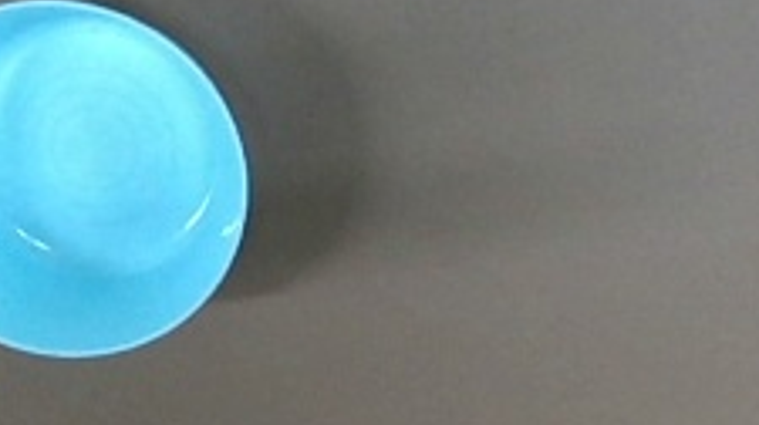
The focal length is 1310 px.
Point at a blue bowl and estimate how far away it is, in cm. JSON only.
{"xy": [59, 153], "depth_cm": 45.9}
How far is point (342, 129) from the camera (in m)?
0.463
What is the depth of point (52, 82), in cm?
45.3
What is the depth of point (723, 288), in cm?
47.9
